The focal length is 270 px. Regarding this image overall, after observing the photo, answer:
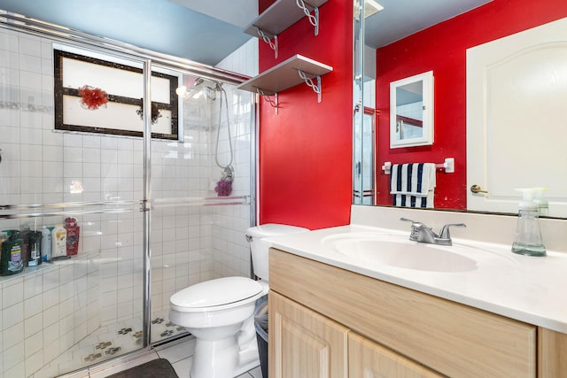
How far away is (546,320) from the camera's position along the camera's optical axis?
0.40 meters

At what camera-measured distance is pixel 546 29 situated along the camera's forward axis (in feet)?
2.68

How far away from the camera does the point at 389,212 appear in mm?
1171

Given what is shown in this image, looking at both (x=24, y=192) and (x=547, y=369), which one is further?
(x=24, y=192)

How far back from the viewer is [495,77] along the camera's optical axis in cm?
91

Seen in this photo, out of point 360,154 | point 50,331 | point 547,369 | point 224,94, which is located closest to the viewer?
point 547,369

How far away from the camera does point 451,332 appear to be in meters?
0.50

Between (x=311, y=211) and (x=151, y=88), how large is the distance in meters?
1.26

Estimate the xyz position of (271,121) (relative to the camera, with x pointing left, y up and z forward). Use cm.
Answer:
(8, 47, 188)

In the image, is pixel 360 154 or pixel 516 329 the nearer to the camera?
pixel 516 329

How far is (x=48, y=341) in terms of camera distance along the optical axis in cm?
153

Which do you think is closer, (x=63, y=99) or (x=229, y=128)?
(x=63, y=99)

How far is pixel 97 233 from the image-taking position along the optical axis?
1.77m

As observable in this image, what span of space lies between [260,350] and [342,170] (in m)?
0.94

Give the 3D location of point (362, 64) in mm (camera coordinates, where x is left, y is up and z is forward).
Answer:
(-379, 597, 1293)

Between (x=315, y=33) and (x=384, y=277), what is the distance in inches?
54.8

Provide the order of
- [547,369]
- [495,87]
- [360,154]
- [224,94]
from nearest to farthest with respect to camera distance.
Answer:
[547,369] → [495,87] → [360,154] → [224,94]

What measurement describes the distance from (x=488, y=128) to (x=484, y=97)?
0.11 metres

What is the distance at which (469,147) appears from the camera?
0.96 meters

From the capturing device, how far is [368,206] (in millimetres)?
1246

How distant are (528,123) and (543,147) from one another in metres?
0.09

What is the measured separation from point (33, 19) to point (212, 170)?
120 cm

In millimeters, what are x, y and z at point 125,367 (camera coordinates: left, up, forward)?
(888, -1005, 1520)
